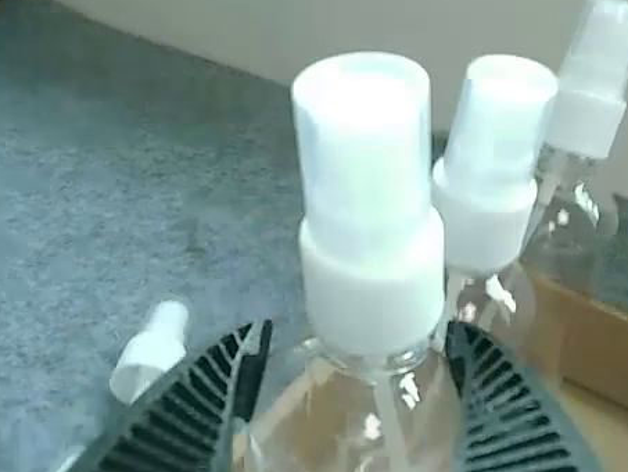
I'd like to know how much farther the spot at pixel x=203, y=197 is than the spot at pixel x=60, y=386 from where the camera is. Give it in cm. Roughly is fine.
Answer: 11 centimetres
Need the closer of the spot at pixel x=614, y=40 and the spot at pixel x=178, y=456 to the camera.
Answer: the spot at pixel x=178, y=456
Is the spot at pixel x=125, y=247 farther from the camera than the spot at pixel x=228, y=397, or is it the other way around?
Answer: the spot at pixel x=125, y=247
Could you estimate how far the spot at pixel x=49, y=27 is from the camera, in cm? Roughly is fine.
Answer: 54 centimetres
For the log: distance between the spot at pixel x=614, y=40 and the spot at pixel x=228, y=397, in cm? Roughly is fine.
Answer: 13 centimetres
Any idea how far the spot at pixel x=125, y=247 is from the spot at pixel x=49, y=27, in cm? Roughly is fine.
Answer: 34 centimetres
